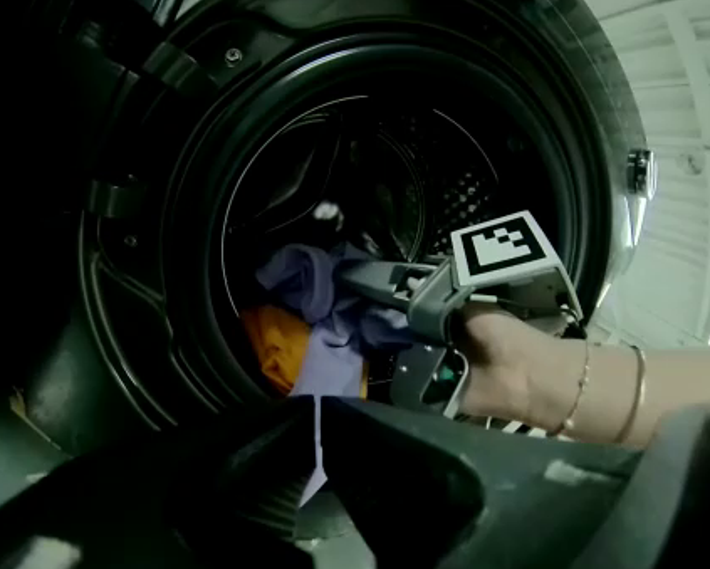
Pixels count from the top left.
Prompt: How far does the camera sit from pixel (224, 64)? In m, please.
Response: 0.107 m.

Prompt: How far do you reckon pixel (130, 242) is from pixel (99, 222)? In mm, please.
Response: 27 mm.

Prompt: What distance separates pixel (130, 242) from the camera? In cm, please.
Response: 13.0 cm.

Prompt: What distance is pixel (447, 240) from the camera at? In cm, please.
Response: 59.9 cm.

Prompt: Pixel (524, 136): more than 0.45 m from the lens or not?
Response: Nope.

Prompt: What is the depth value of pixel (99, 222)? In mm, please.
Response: 116 mm.

